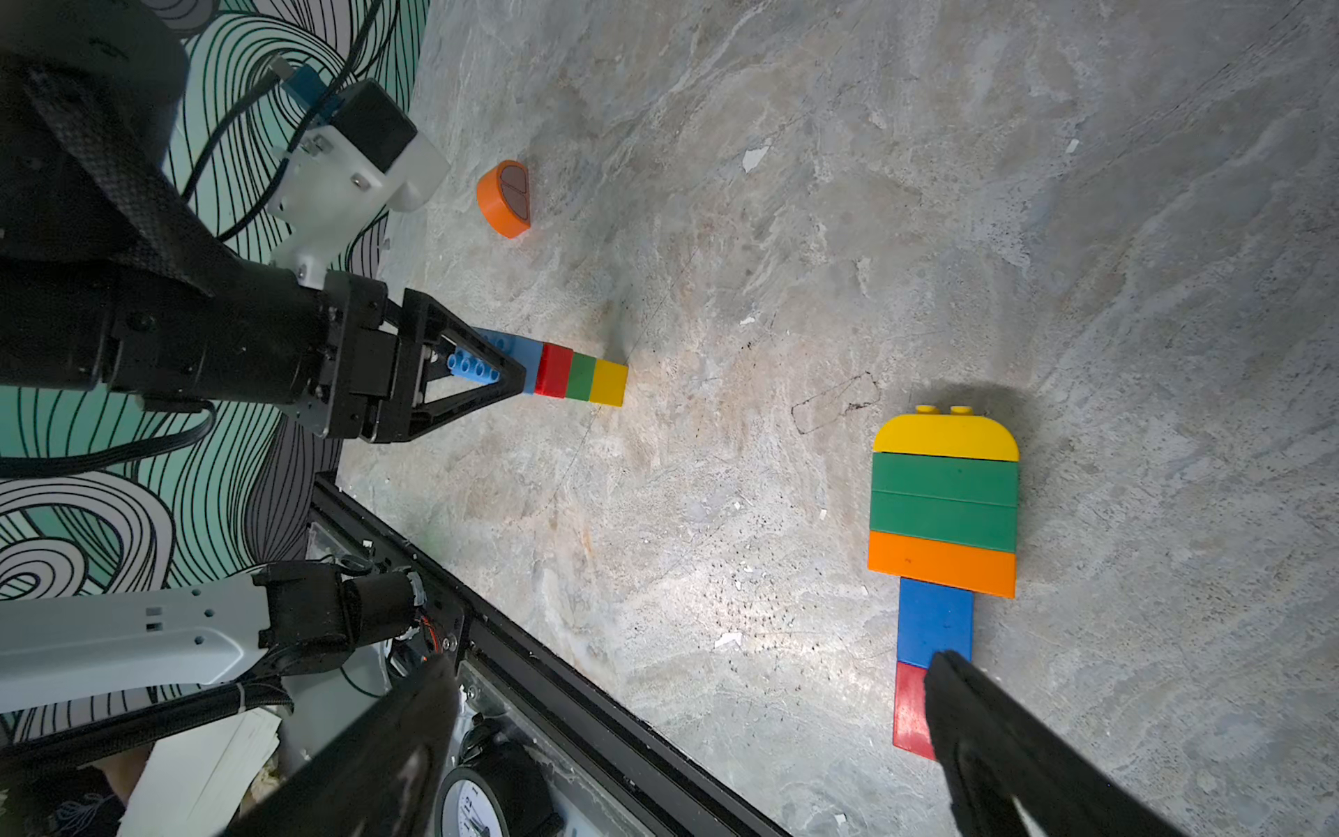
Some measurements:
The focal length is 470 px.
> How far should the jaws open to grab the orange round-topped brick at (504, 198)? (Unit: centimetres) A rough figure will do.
Close to 5 centimetres.
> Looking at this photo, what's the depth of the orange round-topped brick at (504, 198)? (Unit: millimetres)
453 millimetres or so.
